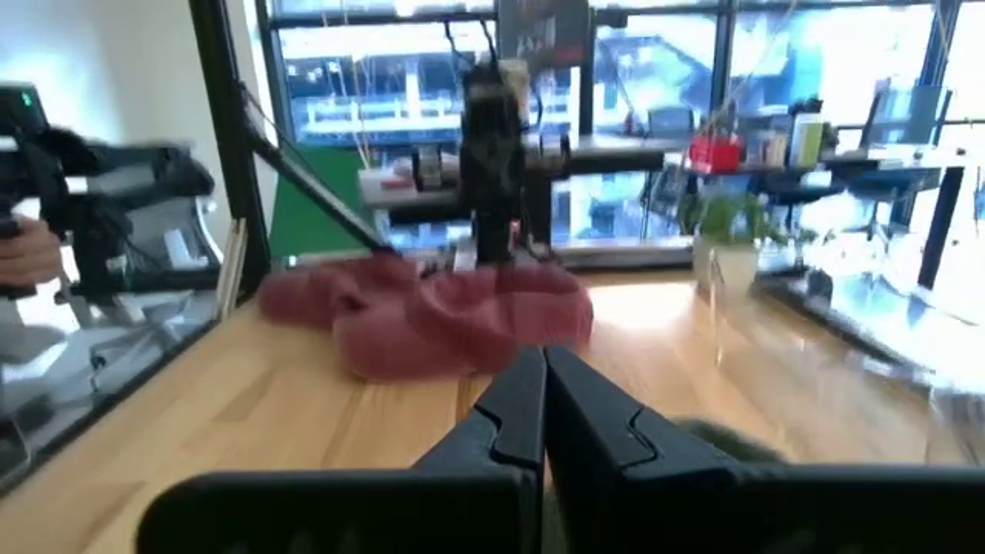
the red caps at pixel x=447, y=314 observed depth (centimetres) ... 50
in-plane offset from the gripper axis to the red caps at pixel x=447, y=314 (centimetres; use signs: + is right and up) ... -6, -15
